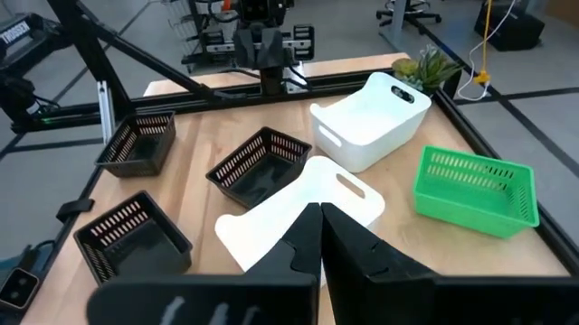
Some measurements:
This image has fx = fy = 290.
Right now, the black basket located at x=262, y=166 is 44.5 cm from the gripper tips.
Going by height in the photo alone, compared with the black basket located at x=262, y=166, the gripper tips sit lower.
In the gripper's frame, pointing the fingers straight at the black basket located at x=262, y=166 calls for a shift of 6.5 cm left and 14.3 cm down.
